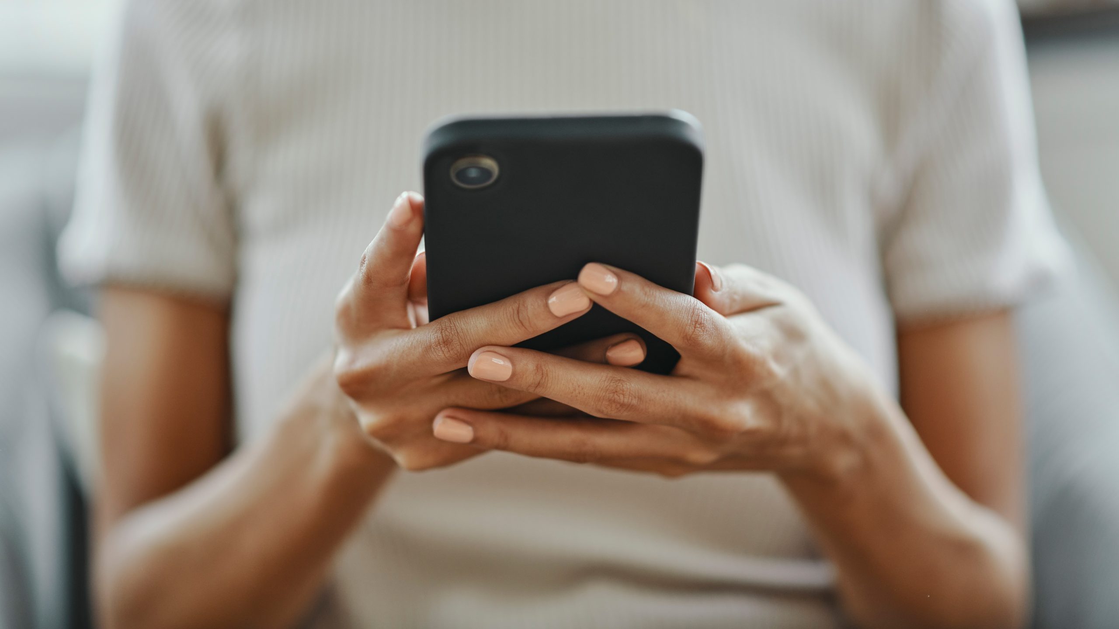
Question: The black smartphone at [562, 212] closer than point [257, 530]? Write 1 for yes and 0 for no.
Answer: 1

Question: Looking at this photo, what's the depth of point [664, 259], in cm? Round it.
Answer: 31 cm.

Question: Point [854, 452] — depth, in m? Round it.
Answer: It's roughly 0.41 m from the lens.

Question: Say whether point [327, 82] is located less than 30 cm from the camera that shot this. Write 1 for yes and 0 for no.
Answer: 0

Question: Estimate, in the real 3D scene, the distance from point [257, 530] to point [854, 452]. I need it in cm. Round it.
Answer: roughly 25 cm

